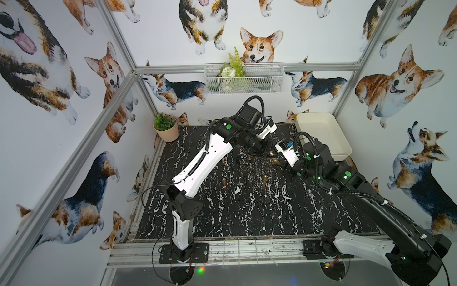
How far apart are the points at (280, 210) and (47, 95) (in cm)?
95.4
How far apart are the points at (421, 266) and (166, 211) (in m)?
0.897
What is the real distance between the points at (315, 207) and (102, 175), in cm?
95.5
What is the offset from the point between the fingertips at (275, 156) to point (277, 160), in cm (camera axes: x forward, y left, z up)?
0.3, -0.8, -1.7
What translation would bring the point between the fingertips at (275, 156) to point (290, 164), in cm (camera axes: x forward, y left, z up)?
-7.9, -3.3, -2.0
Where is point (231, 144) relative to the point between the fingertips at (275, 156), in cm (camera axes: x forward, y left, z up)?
-17.3, 16.2, 4.9
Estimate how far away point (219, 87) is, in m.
0.898
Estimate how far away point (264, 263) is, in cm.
73.4
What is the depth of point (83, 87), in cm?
63.9
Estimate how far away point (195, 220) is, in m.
0.846
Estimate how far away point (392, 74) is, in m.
0.785
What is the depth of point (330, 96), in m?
1.115
